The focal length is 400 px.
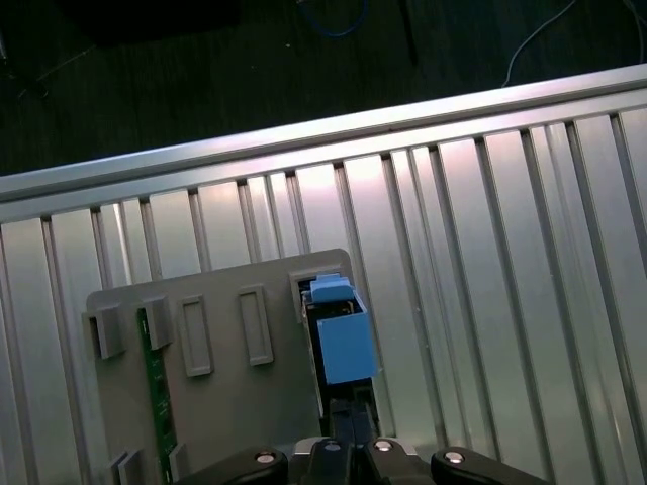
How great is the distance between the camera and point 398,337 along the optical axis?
32.0 cm

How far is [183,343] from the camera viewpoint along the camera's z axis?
0.976 feet

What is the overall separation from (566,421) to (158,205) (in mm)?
373

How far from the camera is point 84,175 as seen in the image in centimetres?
31.4

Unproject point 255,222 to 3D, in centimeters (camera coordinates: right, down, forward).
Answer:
(-5.5, -2.0, 32.0)

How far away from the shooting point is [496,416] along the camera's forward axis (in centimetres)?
31.9

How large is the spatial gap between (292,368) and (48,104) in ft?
4.00

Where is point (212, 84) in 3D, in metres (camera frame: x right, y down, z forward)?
(-0.318, -0.467, 1.138)

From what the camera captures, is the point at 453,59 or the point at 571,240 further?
the point at 453,59

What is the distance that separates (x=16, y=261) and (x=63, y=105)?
3.406 ft

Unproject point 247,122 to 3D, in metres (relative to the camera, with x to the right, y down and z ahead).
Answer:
(-0.218, -0.354, 1.133)

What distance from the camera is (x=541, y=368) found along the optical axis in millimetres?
323

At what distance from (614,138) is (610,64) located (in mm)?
1172

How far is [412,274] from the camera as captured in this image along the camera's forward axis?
325 mm

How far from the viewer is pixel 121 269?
1.029ft

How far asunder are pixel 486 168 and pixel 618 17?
4.369ft

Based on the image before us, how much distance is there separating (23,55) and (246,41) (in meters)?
0.63

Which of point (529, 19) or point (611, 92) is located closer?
point (611, 92)

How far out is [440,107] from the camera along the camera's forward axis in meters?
0.33

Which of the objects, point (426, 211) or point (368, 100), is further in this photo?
point (368, 100)

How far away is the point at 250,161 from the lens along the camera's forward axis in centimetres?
32.2
